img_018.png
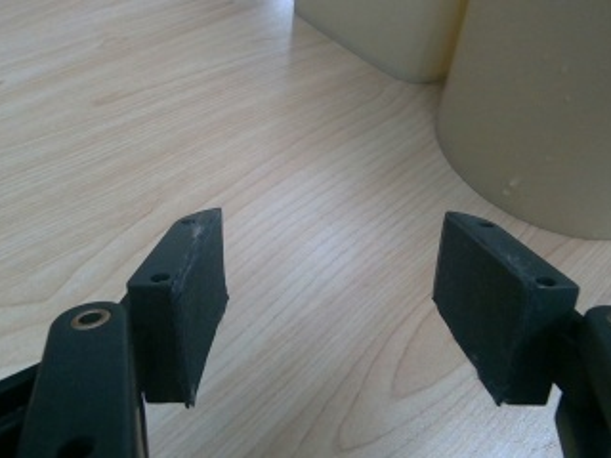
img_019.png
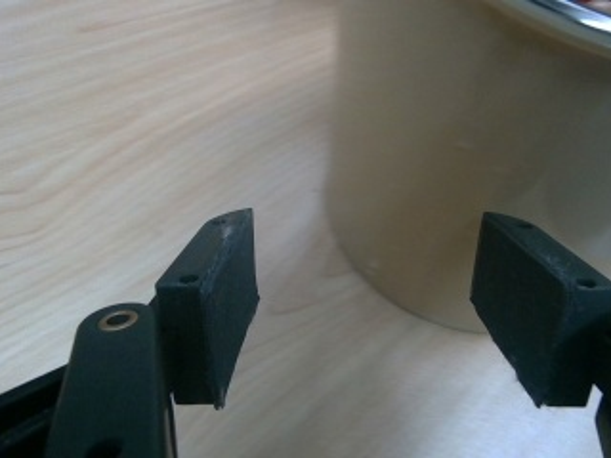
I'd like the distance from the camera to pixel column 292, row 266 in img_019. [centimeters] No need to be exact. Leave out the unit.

18

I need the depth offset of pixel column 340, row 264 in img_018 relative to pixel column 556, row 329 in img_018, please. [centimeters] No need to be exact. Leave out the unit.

11

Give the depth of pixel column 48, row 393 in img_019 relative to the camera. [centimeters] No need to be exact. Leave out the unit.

7

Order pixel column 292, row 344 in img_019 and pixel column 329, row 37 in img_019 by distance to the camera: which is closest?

pixel column 292, row 344 in img_019

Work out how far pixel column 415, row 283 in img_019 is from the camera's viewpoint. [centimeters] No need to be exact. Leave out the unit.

16

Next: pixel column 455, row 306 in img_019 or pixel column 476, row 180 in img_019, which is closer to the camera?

pixel column 476, row 180 in img_019

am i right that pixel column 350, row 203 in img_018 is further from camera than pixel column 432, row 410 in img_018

yes

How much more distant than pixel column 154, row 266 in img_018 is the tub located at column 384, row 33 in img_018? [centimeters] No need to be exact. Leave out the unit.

19

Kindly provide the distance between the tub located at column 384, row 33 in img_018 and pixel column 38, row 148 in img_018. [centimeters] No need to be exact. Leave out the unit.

21

